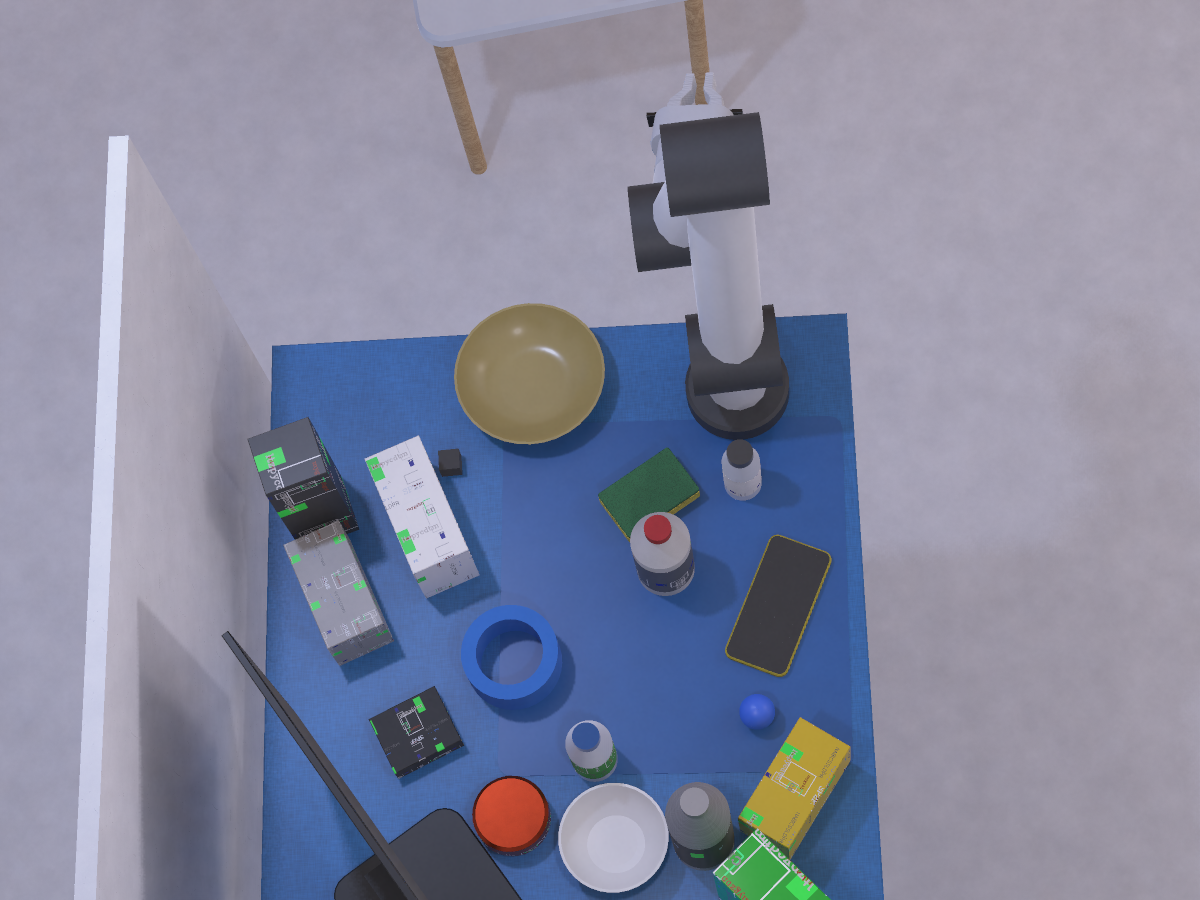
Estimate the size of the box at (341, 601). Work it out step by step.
Real size ≈ 15.0 cm
Endpoints: (311, 532), (364, 653)
Apparent size = √((364 − 311)² + (653 − 532)²) = 132 px
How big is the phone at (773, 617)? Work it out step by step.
Real size ≈ 15.6 cm
Endpoints: (753, 667), (803, 543)
Apparent size = √((803 − 753)² + (667 − 543)²) = 134 px
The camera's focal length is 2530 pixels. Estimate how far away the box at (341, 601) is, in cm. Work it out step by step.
Distance = focal length × real size / apparent size = 2530 × 15.0 / 132 = 287.5 cm
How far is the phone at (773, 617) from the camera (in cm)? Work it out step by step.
Distance = focal length × real size / apparent size = 2530 × 15.6 / 134 = 294.5 cm
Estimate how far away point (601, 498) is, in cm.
291.1
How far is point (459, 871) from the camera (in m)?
2.796
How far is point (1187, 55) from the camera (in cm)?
411.3
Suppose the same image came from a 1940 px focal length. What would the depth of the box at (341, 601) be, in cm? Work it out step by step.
Distance = focal length × real size / apparent size = 1940 × 15.0 / 132 = 220.5 cm
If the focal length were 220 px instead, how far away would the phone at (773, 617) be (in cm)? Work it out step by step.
Distance = focal length × real size / apparent size = 220 × 15.6 / 134 = 25.6 cm
